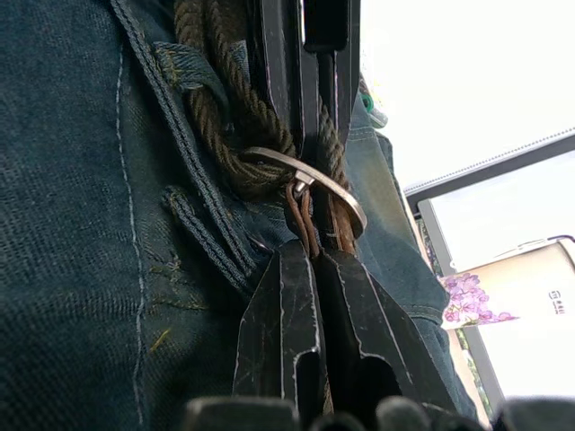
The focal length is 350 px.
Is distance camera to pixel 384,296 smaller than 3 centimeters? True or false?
false
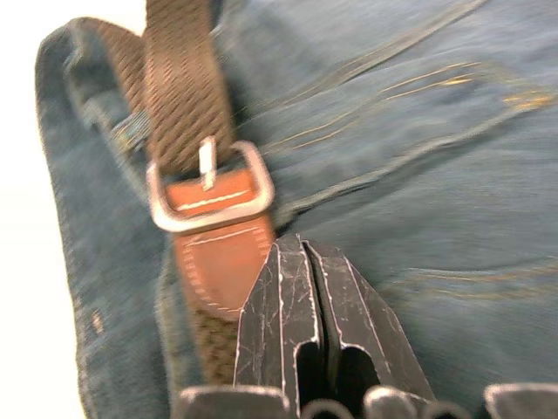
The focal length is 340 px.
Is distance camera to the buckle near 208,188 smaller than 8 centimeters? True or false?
false
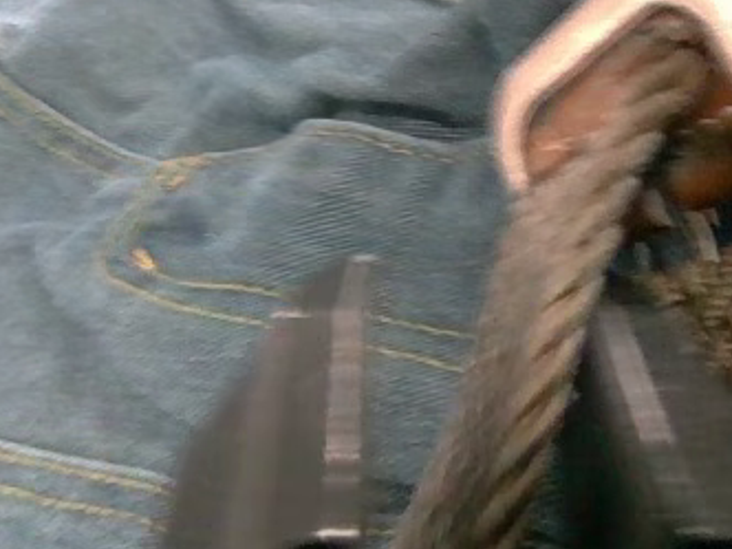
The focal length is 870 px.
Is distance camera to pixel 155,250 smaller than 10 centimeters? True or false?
false
